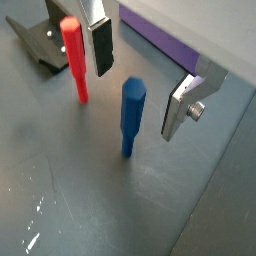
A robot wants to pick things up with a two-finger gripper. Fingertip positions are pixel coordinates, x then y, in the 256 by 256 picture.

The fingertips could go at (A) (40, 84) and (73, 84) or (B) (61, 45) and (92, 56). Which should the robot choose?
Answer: B

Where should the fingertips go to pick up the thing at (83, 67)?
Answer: [[58, 57], [92, 49]]

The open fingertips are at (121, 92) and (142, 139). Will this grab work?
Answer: Yes

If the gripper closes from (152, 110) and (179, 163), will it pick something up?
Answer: No

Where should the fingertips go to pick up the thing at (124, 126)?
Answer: [[111, 110], [152, 118]]

